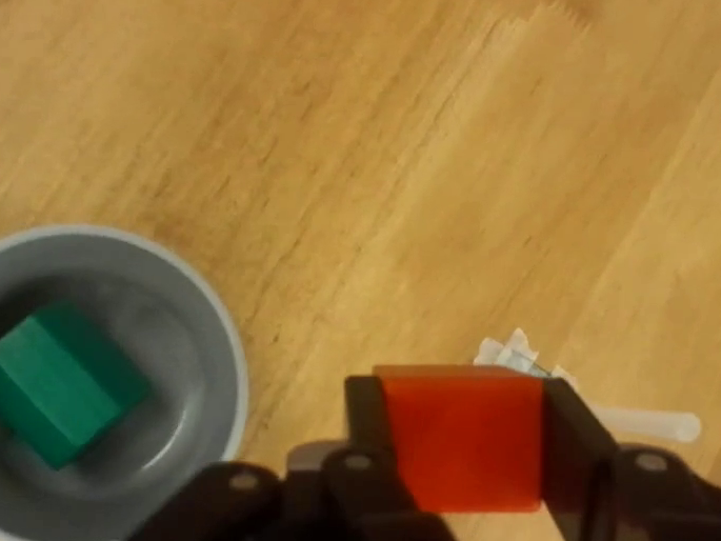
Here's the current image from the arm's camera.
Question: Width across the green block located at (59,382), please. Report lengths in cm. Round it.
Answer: About 4cm

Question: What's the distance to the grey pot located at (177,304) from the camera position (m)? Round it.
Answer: About 0.24m

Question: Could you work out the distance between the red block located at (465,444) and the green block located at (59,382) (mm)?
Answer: About 118mm

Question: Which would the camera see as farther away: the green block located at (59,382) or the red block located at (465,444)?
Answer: The green block

